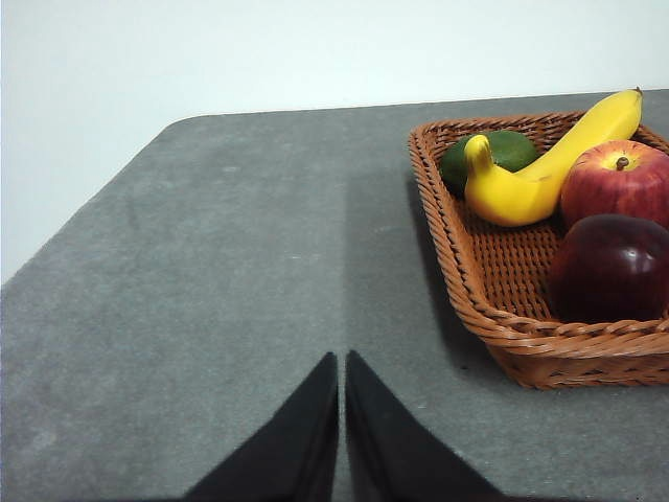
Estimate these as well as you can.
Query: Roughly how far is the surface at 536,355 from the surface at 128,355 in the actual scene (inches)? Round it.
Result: 9
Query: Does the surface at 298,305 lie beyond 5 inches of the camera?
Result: yes
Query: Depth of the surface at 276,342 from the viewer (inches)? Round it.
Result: 12
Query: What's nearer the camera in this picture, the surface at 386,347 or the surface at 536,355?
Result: surface at 536,355
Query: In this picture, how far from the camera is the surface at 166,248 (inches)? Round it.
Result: 16
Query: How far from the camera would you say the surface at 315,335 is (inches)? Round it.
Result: 12
